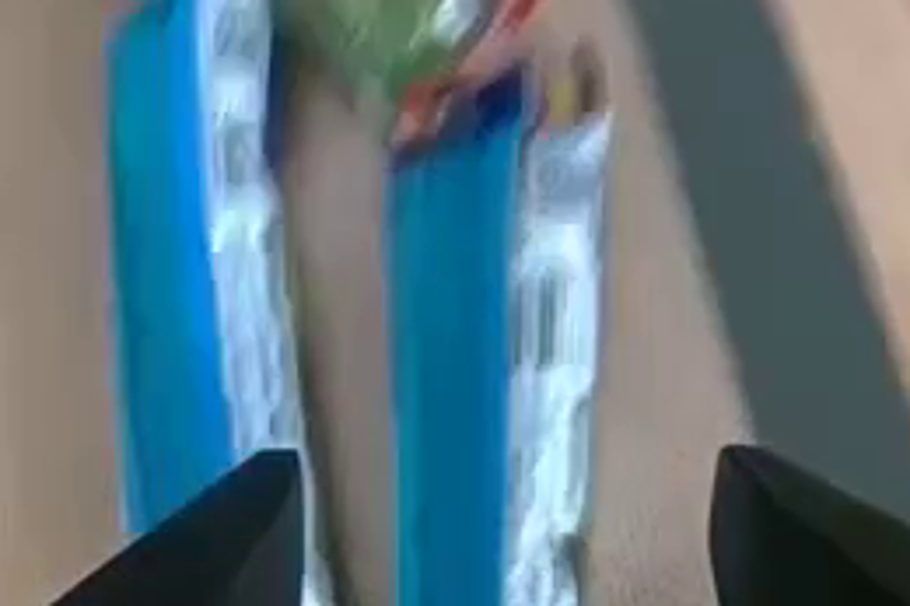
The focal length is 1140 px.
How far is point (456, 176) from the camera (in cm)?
18.1
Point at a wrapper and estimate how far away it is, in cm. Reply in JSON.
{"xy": [208, 331], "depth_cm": 16.9}
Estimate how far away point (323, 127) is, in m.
0.201
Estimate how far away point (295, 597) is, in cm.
9.7
